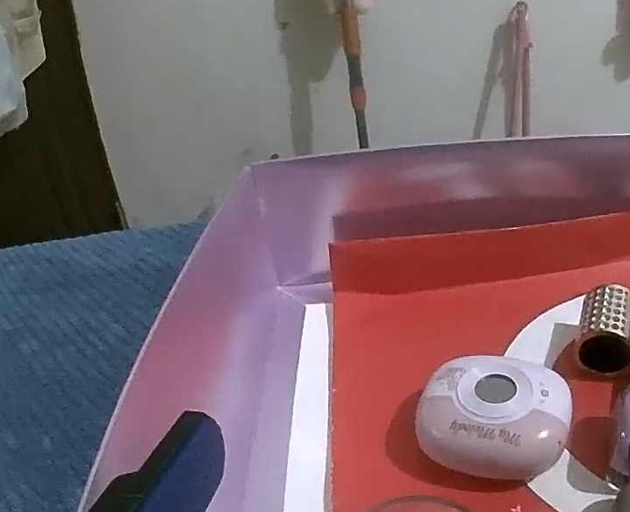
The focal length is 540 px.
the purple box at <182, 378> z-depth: 0.158 metres
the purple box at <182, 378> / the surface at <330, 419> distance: 0.065 metres
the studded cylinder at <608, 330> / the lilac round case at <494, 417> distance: 0.060 metres
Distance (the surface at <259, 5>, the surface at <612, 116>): 0.903 metres
